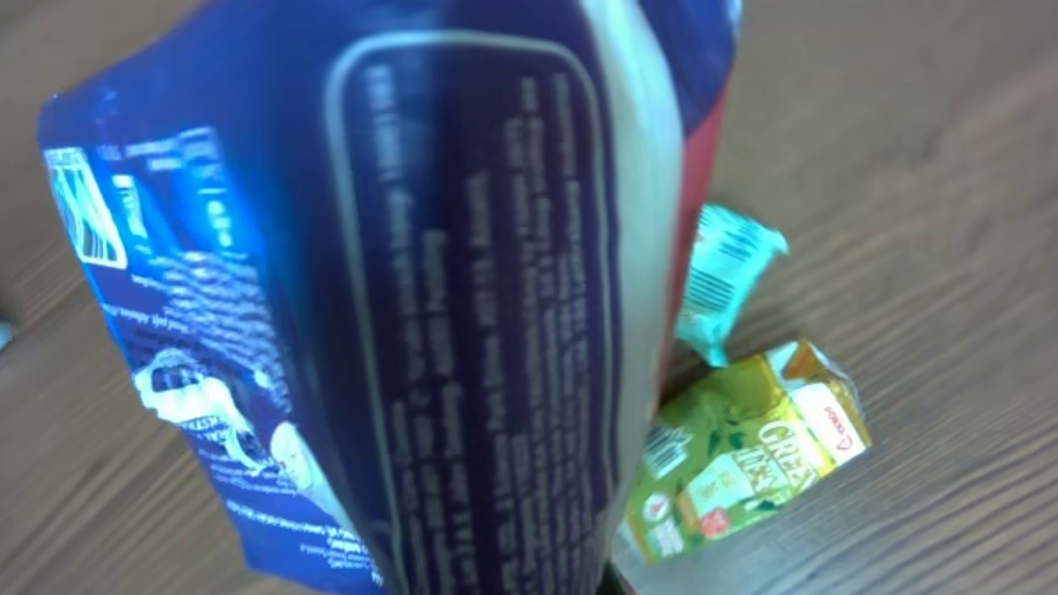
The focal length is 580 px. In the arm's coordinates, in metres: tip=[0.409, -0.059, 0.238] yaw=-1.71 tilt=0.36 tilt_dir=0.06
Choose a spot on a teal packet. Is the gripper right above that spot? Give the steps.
Teal packet: at (737, 249)
Spot straight below the gripper: (550, 347)
Error right in the picture: about 0.099 m
Error up in the picture: about 0.056 m
Picture right, in the arm's axes = (cos(yaw), sin(yaw)) = (cos(-1.71), sin(-1.71)) = (-0.139, -0.990)
Picture up, in the arm's axes = (-sin(yaw), cos(yaw)) = (0.990, -0.139)
Move = error right * picture right + error up * picture up = 0.099 * (-0.139, -0.990) + 0.056 * (0.990, -0.139) = (0.042, -0.106) m
New position = tip + move = (0.409, -0.059) + (0.042, -0.106) = (0.451, -0.165) m
Distance to move = sqrt(0.042^2 + (-0.106)^2) = 0.114 m
Lined up (within 0.02 m)? 0.114 >= 0.02, so no
